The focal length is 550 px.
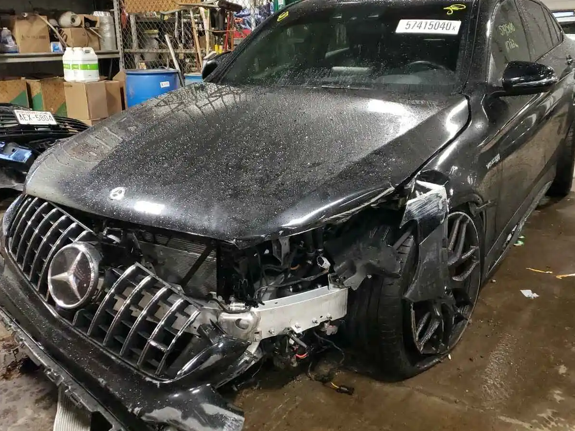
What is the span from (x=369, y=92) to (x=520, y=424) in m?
1.46

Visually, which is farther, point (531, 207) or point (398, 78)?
point (531, 207)

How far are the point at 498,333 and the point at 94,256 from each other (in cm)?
185

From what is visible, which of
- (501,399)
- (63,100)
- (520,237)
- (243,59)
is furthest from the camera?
(63,100)

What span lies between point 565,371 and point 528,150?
113cm

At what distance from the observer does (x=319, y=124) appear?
2.09 m

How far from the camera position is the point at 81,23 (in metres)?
6.74

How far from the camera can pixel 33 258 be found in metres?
2.05

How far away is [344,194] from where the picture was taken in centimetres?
168

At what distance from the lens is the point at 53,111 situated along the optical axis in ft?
21.3

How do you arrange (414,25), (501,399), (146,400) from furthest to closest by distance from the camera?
(414,25) > (501,399) > (146,400)

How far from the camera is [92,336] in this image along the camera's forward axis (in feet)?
5.84

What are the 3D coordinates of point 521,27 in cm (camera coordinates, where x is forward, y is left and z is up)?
(299, -130, 104)

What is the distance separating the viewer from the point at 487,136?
7.37ft

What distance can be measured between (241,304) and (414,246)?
65 cm

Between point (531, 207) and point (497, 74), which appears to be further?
point (531, 207)

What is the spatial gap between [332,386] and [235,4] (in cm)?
525

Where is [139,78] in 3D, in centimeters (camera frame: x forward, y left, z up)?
(542, 145, 134)

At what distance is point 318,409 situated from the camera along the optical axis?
6.81 feet

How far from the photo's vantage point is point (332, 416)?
6.67 feet

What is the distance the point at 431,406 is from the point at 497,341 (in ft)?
2.06

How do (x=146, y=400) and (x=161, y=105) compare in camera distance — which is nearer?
(x=146, y=400)

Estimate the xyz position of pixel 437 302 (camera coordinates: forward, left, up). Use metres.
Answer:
(2.11, -0.59, -0.34)
